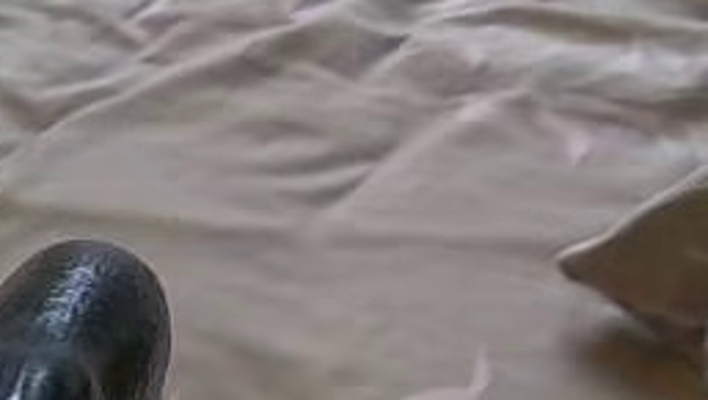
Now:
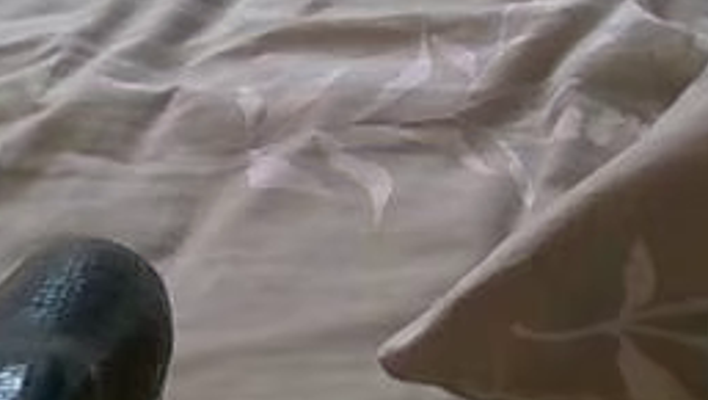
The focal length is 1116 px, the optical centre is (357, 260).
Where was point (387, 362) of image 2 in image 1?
[565, 264]
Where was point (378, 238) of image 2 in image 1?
[569, 181]
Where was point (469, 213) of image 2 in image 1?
[655, 179]
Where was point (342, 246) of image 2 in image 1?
[535, 181]
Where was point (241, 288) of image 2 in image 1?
[438, 194]
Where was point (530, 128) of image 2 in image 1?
out of view
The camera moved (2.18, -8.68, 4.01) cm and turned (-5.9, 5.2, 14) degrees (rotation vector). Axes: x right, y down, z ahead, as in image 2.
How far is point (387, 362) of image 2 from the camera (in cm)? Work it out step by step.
In image 1: (565, 264)
Lens distortion: small
Without the rotation = (565, 264) rotated by (5.9, -5.2, -14) degrees = (445, 112)
Disparity in y = 112 - 362 = -250 px
Pixels from centre = 112 - 260 = -148 px
Depth = (focal length * move down - pixels from centre * move ahead) / disparity = (1116 * (-8.68) - (-148) * 4.01) / (-250) = (-9686.88 - (-593.48)) / (-250) = -9093.4 / (-250) = 36.4 cm
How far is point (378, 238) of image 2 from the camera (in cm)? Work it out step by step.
In image 1: (569, 181)
Lens distortion: small
Without the rotation = (569, 181) rotated by (5.9, -5.2, -14) degrees = (429, 30)
Disparity in y = 30 - 238 = -208 px
Pixels from centre = 30 - 260 = -230 px
Depth = (focal length * move down - pixels from centre * move ahead) / disparity = (1116 * (-8.68) - (-230) * 4.01) / (-208) = (-9686.88 - (-922.3)) / (-208) = -8764.58 / (-208) = 42.1 cm
